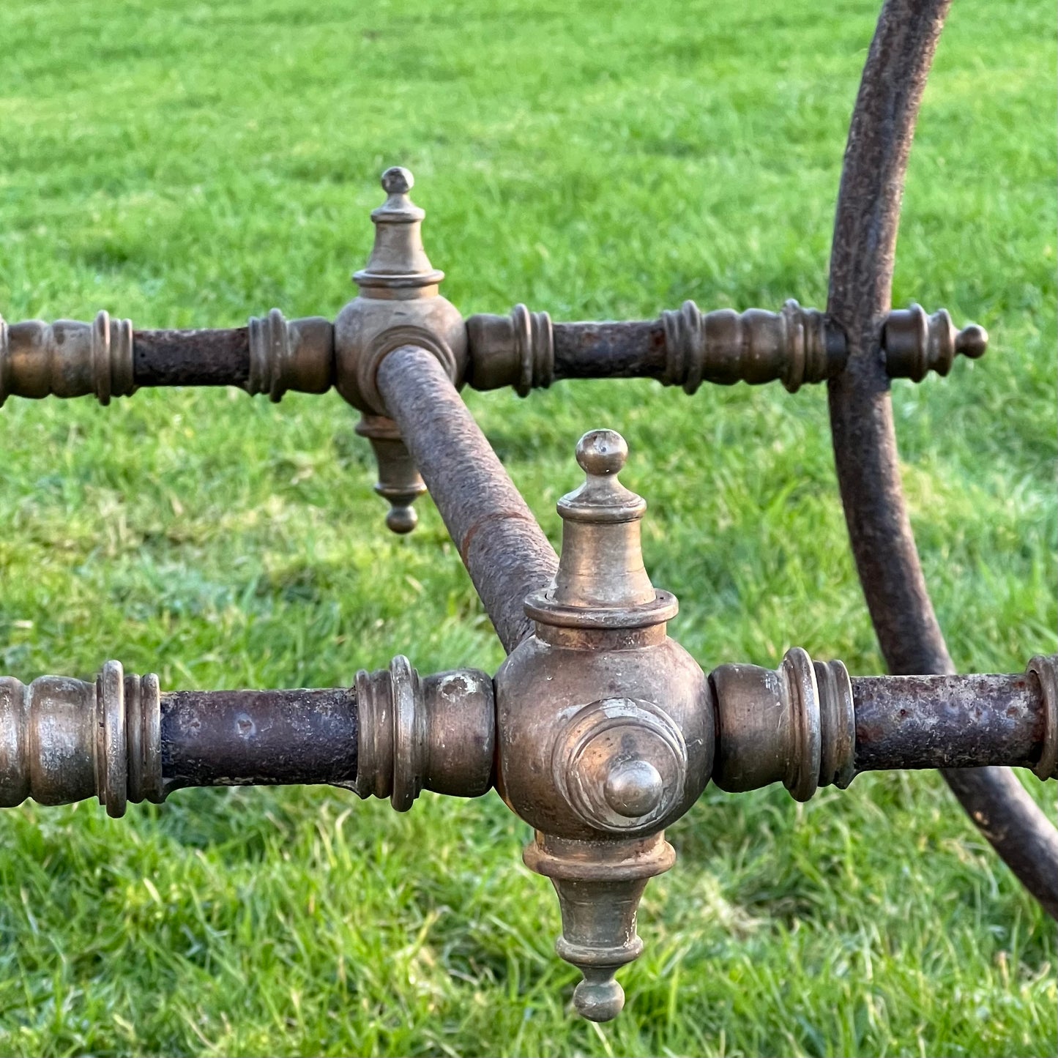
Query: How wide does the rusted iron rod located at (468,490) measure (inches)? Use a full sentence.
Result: A gripper closing on the rusted iron rod located at (468,490) needs an opening of about 1.0 inches.
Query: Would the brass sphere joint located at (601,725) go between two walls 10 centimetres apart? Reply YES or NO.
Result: YES.
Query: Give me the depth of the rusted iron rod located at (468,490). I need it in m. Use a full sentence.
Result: Relative to the camera, the rusted iron rod located at (468,490) sits at a depth of 0.840 metres.
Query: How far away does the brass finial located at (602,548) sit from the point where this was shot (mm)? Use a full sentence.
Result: Measured from the camera, the brass finial located at (602,548) is 672 millimetres away.
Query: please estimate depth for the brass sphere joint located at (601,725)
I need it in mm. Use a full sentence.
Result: Measured from the camera, the brass sphere joint located at (601,725) is 663 millimetres away.
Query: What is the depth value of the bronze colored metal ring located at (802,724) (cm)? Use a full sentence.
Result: The bronze colored metal ring located at (802,724) appears at a camera distance of 69.1 centimetres.
